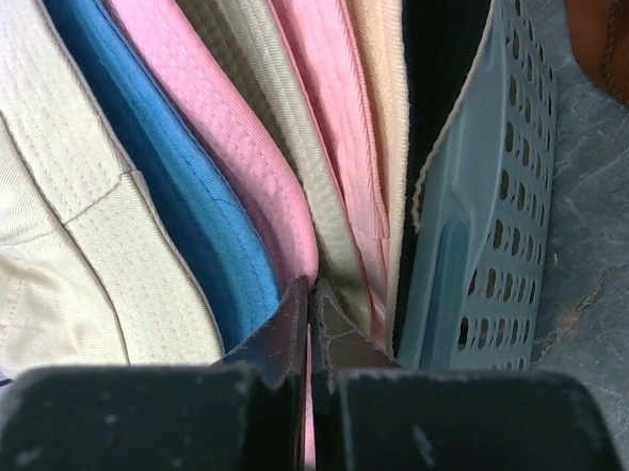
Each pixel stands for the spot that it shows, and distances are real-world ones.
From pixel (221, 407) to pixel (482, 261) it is 0.16 m.
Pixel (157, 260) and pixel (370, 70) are 0.10 m apart.
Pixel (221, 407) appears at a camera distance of 0.03 m.
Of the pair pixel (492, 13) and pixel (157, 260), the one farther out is pixel (157, 260).
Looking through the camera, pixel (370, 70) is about 0.10 m away.
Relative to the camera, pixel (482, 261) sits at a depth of 0.17 m.
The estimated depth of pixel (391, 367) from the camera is 0.08 m.
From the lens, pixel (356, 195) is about 0.12 m away.
